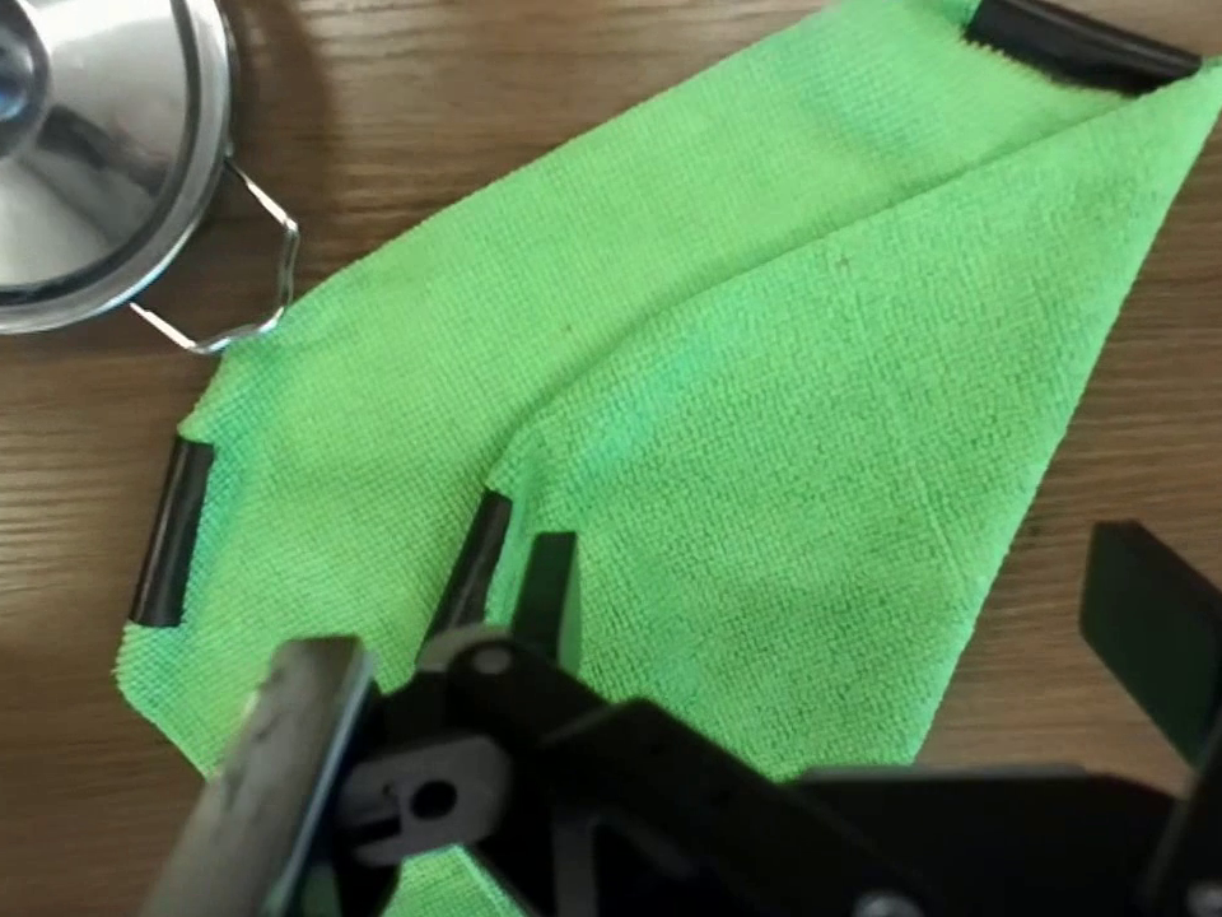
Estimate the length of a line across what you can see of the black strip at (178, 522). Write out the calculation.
True span ≈ 4.7 cm
Edges: (153, 627), (198, 444)
Span in the image = √((198 - 153)² + (627 - 444)²) = 188 px
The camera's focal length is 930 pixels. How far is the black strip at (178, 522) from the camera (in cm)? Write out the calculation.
Distance from the camera = focal length × true span / span in the image = 930 × 4.7 / 188 = 23.2 cm
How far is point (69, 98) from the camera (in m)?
0.180
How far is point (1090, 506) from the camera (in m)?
0.231
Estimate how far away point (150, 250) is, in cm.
18.8
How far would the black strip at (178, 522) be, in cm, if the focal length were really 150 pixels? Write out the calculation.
Distance from the camera = focal length × true span / span in the image = 150 × 4.7 / 188 = 3.8 cm
